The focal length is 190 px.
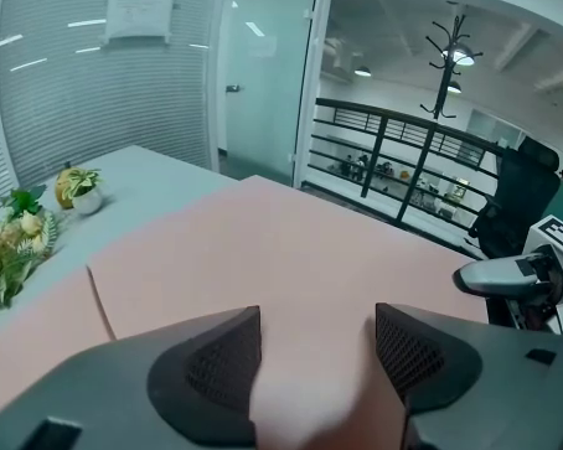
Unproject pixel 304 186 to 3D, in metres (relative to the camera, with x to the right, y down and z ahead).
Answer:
(0.258, -0.446, 2.131)

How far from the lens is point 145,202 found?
334 mm

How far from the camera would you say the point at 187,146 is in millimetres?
1096

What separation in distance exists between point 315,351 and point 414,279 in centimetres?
9.5

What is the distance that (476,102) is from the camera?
228.0 cm

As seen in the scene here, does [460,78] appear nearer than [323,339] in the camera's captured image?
No

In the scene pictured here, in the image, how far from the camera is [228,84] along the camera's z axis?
5.829 feet

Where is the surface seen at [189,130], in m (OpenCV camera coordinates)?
(-0.584, -0.564, 1.051)

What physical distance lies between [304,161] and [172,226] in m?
1.95

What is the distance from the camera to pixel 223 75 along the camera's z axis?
174.2 centimetres

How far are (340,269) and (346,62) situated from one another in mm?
5138

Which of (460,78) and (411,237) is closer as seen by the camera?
(411,237)

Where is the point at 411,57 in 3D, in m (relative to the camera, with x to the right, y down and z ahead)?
(2.718, -3.786, 2.631)

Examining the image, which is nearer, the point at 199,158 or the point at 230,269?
the point at 230,269

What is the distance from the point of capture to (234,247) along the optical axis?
5.40 inches

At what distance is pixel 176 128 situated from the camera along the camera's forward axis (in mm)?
988

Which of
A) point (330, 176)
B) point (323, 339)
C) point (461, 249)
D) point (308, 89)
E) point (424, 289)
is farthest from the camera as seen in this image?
point (330, 176)

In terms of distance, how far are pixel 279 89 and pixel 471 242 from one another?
2140mm

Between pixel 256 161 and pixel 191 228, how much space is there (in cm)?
213.7

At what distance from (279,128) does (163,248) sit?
194.0cm

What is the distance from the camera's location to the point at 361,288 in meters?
0.11

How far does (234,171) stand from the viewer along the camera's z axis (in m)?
2.36

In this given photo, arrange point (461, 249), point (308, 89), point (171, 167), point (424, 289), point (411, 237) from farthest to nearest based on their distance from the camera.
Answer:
1. point (308, 89)
2. point (461, 249)
3. point (171, 167)
4. point (411, 237)
5. point (424, 289)
